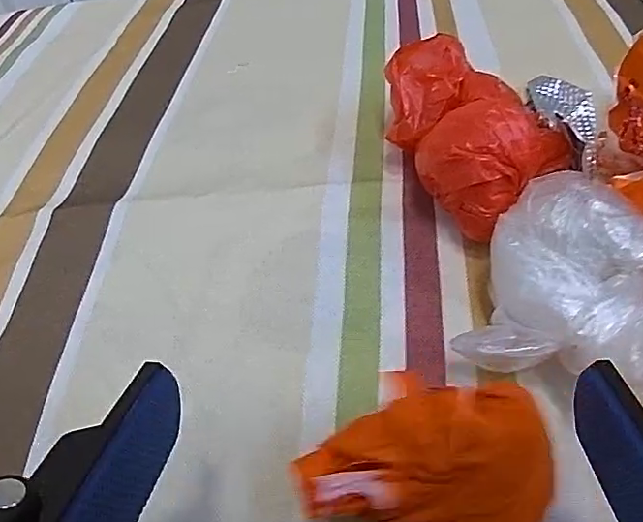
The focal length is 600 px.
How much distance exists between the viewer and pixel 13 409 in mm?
180

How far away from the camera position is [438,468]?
0.436 feet

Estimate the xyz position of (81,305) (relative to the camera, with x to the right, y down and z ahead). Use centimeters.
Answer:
(-8.8, 1.7, 20.8)

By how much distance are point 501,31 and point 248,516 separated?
0.932 feet

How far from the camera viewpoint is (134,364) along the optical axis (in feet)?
0.620

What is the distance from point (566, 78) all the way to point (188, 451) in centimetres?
24.4

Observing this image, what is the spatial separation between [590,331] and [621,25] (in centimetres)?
25.9

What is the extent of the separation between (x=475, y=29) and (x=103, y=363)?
0.263 meters

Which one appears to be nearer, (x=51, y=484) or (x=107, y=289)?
(x=51, y=484)

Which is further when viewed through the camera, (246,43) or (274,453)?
(246,43)

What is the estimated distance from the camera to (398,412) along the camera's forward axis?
140 mm

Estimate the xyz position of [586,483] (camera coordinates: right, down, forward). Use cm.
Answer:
(7.1, 6.3, 14.5)

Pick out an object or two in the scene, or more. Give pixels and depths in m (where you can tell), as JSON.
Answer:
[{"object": "crumpled orange bag", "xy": [442, 477], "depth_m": 0.133}, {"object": "foil scrap", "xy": [563, 105]}, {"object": "clear plastic bag", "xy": [592, 269]}]

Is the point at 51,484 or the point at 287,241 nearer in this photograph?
the point at 51,484

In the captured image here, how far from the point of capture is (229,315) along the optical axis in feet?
0.654

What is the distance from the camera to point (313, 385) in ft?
0.585

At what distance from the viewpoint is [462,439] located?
133mm

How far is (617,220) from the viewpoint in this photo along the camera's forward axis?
15.7 cm
